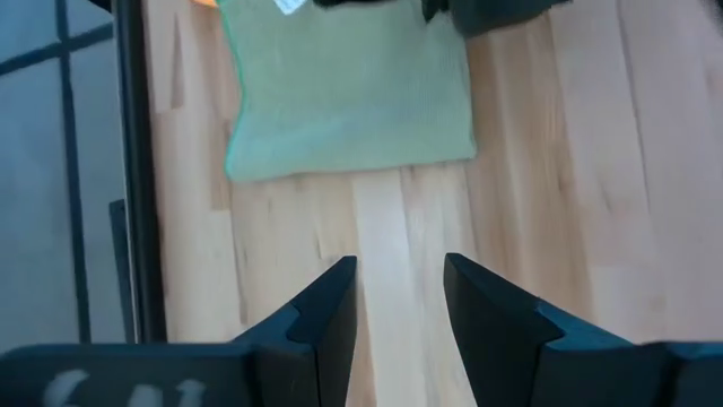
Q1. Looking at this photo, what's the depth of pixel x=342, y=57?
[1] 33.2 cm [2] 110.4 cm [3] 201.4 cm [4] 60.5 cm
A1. 1

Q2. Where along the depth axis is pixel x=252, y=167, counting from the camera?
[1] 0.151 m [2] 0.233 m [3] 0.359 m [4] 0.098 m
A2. 3

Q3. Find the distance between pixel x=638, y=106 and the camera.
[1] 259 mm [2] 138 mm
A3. 1

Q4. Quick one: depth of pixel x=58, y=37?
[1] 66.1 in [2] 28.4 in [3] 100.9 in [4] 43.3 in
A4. 1

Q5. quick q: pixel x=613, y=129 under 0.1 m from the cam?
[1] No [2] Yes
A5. 1

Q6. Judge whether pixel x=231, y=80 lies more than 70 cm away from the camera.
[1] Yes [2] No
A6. 2

